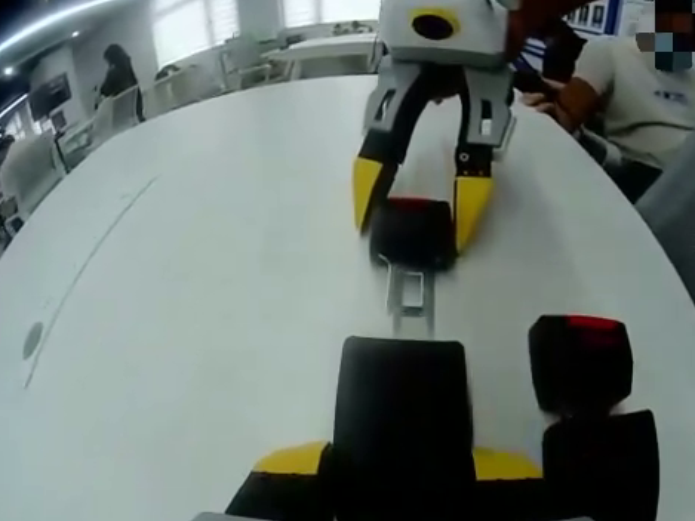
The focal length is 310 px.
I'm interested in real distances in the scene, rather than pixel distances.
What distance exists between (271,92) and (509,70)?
0.565 m

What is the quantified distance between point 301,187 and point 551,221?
213mm

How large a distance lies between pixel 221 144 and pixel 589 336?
1.441 feet

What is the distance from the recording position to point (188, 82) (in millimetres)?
3224

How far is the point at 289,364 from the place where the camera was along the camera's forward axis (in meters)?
0.149

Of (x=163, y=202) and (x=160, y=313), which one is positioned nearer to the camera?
(x=160, y=313)

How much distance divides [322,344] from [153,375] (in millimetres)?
105

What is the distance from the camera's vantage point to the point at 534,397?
0.121 metres

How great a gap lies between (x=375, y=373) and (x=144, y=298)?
0.181 meters

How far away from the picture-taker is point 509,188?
0.819 feet

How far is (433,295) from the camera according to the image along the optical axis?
17.2 centimetres

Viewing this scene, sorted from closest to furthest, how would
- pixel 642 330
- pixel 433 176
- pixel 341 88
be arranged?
1. pixel 642 330
2. pixel 433 176
3. pixel 341 88

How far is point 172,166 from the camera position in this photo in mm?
358

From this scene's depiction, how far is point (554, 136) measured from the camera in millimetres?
357

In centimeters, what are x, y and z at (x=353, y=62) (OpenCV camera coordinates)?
(-1.2, -169.1, 229.3)

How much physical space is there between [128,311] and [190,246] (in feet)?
0.232

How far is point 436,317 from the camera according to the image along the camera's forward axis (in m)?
0.161

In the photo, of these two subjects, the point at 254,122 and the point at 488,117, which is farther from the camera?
the point at 254,122

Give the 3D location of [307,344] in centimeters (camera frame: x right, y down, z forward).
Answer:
(-2.1, 4.3, 15.7)

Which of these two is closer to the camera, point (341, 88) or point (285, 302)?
point (285, 302)

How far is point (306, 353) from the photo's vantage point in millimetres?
153

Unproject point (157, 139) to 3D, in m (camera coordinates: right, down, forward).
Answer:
(-0.367, -0.238, 0.490)

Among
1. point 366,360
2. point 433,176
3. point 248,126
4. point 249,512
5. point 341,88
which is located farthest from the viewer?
point 341,88
